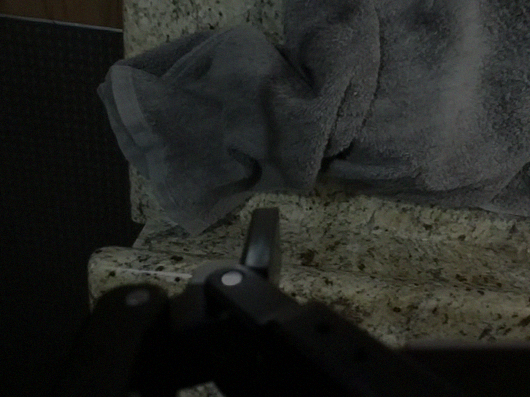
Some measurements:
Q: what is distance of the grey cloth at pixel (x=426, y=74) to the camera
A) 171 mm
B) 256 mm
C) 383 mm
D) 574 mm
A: C
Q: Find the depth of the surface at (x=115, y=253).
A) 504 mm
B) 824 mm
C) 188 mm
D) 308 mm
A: A
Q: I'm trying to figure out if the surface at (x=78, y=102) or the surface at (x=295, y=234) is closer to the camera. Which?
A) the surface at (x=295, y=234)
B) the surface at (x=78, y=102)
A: A
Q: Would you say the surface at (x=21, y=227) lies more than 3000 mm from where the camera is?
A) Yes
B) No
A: B
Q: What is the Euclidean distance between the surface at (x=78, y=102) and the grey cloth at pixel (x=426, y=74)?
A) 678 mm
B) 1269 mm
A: B
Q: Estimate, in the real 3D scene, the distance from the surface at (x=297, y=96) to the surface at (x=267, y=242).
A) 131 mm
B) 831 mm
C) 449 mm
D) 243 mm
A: D
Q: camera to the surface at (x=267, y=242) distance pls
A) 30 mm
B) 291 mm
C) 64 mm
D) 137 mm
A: D
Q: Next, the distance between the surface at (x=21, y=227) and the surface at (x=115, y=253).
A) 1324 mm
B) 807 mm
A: A
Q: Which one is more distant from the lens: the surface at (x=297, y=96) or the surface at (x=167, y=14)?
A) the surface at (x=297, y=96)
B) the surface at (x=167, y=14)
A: B
